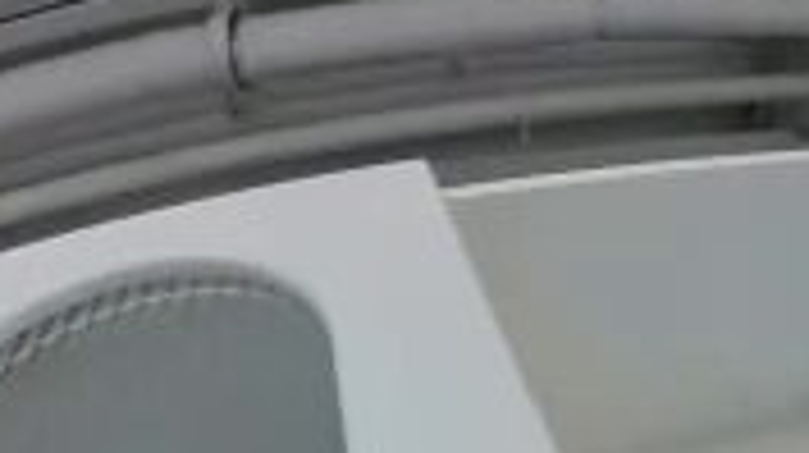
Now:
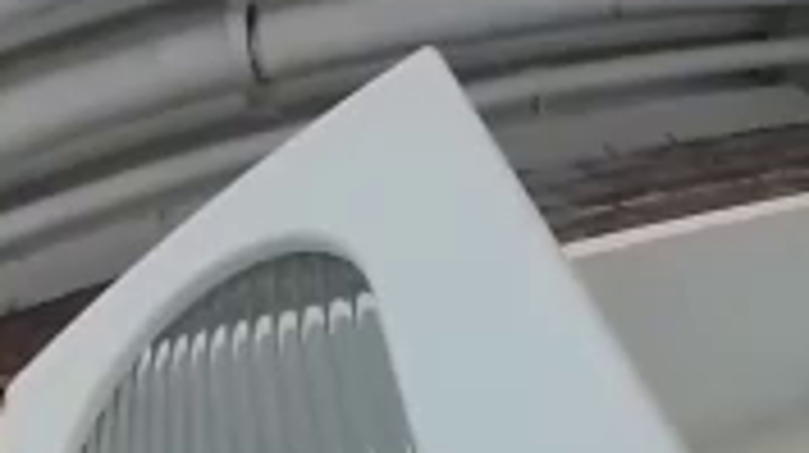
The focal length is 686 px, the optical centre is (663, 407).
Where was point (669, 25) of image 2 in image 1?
[656, 56]
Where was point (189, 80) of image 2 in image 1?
[169, 75]
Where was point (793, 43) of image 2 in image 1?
[782, 79]
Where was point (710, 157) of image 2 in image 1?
hidden
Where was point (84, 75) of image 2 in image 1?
[66, 67]
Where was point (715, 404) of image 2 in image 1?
[674, 399]
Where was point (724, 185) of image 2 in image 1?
hidden
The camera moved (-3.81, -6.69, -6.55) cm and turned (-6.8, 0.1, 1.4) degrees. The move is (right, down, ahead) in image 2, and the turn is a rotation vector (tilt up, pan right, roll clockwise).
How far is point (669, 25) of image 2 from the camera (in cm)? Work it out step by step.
In image 1: (656, 56)
Lens distortion: too large to triangulate
Estimated depth ≈ 103.6 cm
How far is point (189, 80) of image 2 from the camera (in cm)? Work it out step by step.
In image 1: (169, 75)
Lens distortion: too large to triangulate
Estimated depth ≈ 70.8 cm
